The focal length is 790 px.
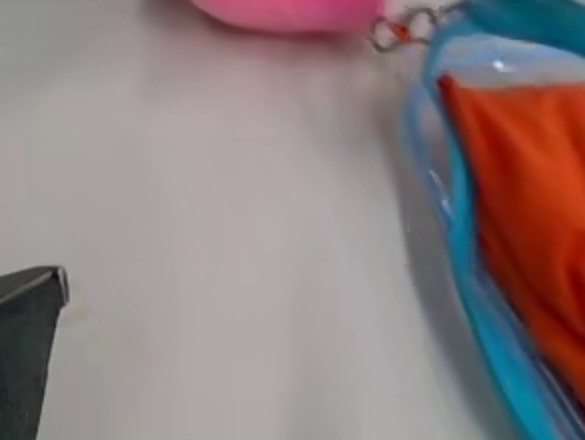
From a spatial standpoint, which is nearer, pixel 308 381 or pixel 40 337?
pixel 40 337

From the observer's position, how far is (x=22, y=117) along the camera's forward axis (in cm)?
26.7

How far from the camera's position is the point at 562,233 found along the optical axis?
206 mm

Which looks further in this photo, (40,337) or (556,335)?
(556,335)

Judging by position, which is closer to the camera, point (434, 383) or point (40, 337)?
point (40, 337)

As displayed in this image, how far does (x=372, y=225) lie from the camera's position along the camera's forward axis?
0.246 meters

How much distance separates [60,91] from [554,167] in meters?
0.169

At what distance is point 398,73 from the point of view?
306mm

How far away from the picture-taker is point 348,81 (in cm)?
30.0

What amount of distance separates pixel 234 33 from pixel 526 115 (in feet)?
0.420

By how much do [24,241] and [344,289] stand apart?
93 mm

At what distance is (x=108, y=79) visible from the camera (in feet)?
0.942

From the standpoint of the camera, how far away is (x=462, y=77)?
0.276m

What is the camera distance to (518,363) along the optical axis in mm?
201

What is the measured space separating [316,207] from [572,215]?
0.254ft

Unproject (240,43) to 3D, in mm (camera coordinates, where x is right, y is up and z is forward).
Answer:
(-20, 69, 310)

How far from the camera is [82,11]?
0.315 metres

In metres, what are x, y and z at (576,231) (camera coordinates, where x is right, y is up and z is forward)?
(0.073, -0.003, 0.205)

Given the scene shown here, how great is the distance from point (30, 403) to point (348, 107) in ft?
0.711

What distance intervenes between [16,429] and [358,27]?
25.0cm

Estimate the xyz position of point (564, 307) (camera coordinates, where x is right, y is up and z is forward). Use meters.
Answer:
(0.068, -0.022, 0.201)
